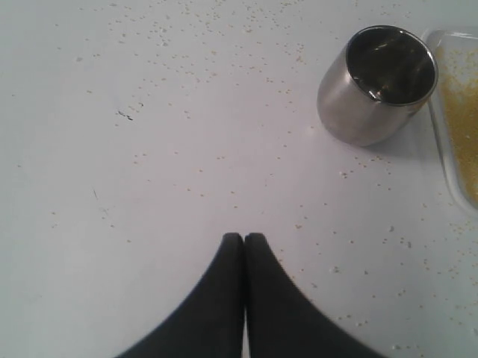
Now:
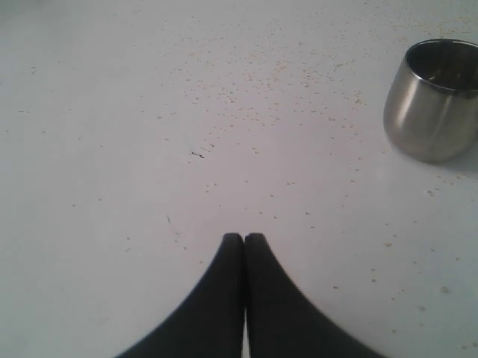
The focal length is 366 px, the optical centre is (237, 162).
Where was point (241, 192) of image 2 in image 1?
[171, 165]
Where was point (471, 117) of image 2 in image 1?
[393, 120]
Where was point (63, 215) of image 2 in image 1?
out of view
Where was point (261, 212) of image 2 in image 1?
[189, 190]
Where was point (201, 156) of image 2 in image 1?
[129, 117]
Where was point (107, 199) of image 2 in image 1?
[26, 167]
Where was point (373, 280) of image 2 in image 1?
[281, 261]
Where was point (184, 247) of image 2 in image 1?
[112, 227]
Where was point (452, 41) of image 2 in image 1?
[396, 29]
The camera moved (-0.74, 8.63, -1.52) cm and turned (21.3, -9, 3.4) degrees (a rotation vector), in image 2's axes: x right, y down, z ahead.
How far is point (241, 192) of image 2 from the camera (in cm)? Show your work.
Match in image 1: (171, 165)
Lens distortion: small
Without the rotation = (171, 165) rotated by (-21.3, 9, -3.4) degrees = (232, 310)
Parallax in y = 310 − 192 = 118 px
Pixels from centre = 310 − 162 = 148 px
Depth = (focal length × move down − pixels from centre × move ahead) ÷ parallax = (366 × 8.63 − 148 × (-1.52)) ÷ 118 = (3158.58 − (-224.96)) ÷ 118 = 3383.54 ÷ 118 = 28.7 cm
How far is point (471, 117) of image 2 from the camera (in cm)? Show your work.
Match in image 1: (393, 120)
Lens distortion: small
Without the rotation = (393, 120) rotated by (-21.3, 9, -3.4) degrees = (473, 249)
Parallax in y = 249 − 117 = 132 px
Pixels from centre = 249 − 162 = 87 px
Depth = (focal length × move down − pixels from centre × move ahead) ÷ parallax = (366 × 8.63 − 87 × (-1.52)) ÷ 132 = (3158.58 − (-132.24)) ÷ 132 = 3290.82 ÷ 132 = 24.9 cm
